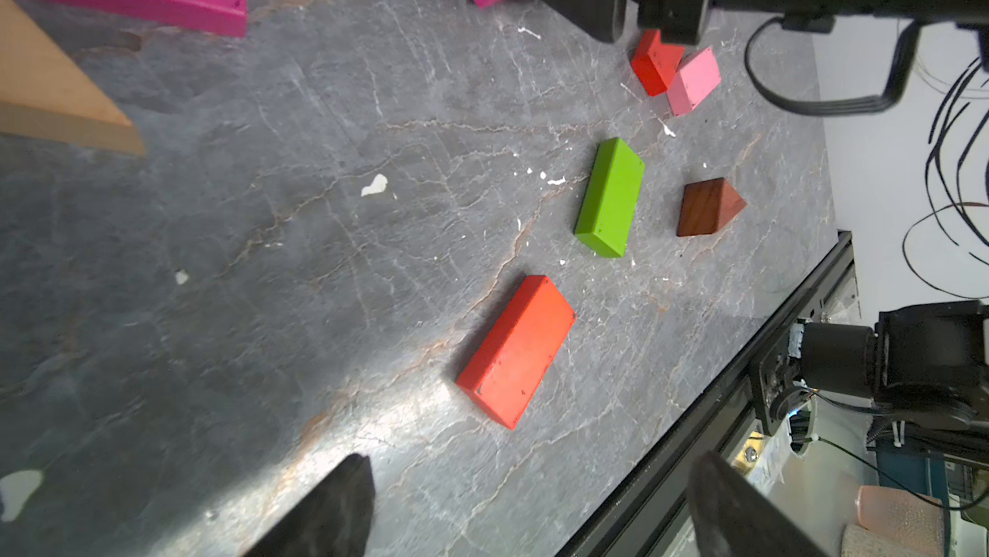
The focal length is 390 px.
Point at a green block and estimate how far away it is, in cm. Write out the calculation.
Position in the image: (604, 222)
Edge pixels: (596, 253), (624, 142)
Span in the image = sqrt((624 - 596)^2 + (253 - 142)^2) = 114 px
Actual span: about 6.4 cm
Distance = focal length * actual span / span in the image = 390 * 6.4 / 114 = 21.9 cm
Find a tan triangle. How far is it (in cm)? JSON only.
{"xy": [63, 117], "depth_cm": 8.5}
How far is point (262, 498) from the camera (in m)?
0.12
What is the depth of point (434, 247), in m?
0.17
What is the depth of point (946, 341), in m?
0.30
